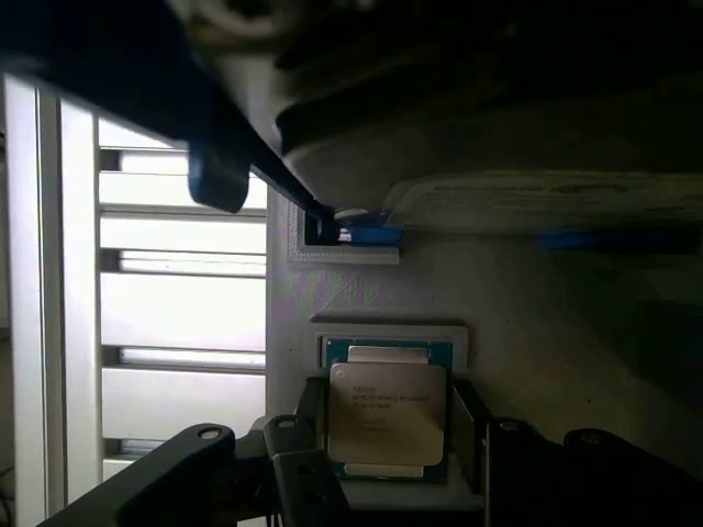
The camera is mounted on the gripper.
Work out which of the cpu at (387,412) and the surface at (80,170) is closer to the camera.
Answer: the cpu at (387,412)
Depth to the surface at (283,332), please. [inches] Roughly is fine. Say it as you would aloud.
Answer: seven inches
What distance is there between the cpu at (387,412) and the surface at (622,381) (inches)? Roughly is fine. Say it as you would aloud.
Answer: four inches
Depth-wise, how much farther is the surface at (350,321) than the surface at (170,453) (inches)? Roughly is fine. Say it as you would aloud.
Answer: three inches
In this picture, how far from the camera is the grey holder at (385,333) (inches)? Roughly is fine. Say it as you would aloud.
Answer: six inches
